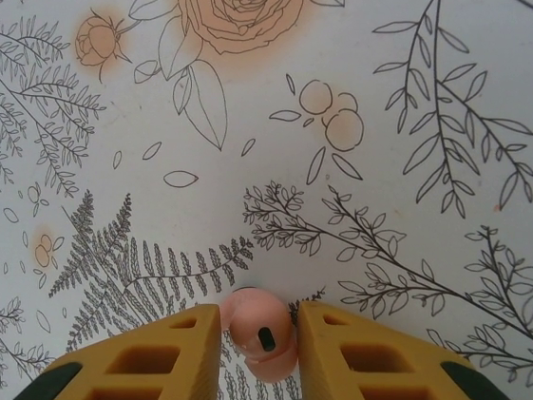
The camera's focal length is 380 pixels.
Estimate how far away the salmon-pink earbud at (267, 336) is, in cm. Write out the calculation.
Actual size ≈ 2.5 cm
Endpoints: (236, 291), (291, 371)
Size in pixels = √((291 - 236)² + (371 - 291)²) = 97 px
Depth = focal length × actual size / size in pixels = 380 × 2.5 / 97 = 9.8 cm
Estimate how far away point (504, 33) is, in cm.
7.1
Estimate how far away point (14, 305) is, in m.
0.16
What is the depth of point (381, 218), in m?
0.08
